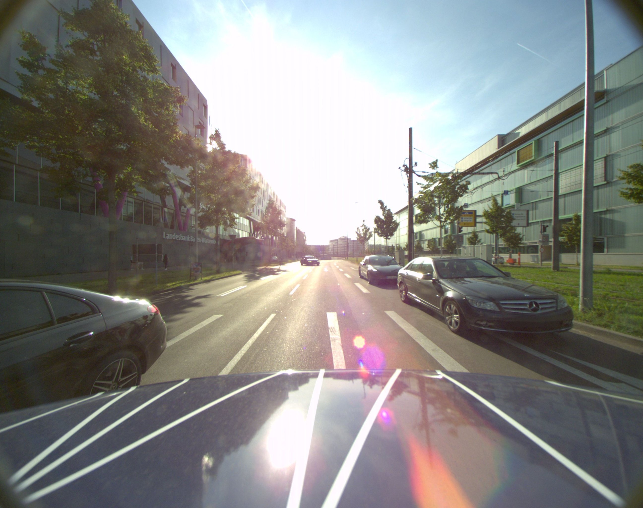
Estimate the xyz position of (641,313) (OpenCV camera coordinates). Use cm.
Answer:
(770, 138, 545)

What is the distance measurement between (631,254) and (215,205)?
47.5 m

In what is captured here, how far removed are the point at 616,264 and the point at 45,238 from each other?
58081 millimetres

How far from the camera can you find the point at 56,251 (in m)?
16.8

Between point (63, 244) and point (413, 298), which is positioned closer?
point (413, 298)

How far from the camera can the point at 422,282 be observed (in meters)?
5.47

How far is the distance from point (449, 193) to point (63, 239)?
26.7 metres

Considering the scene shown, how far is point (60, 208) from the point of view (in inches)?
728

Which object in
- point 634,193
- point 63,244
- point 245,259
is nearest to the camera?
point 634,193

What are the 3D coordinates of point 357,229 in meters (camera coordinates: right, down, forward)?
(5.10, -4.10, 33.68)

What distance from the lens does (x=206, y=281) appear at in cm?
1483

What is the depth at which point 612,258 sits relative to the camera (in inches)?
1164

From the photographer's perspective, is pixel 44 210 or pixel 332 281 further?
pixel 44 210

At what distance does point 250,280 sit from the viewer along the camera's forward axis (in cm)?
1579

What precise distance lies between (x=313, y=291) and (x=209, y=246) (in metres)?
34.6

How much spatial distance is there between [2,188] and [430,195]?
2749cm

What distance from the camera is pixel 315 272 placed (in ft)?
68.4

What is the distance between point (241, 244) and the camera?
5144cm

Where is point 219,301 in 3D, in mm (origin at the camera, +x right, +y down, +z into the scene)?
(-3888, 1695, 8514)

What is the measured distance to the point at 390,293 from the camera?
9232mm

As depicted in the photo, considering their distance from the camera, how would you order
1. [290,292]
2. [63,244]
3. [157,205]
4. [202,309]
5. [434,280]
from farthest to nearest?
1. [157,205]
2. [63,244]
3. [290,292]
4. [202,309]
5. [434,280]

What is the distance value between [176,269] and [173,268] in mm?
3014

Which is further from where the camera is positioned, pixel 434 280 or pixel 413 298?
pixel 413 298
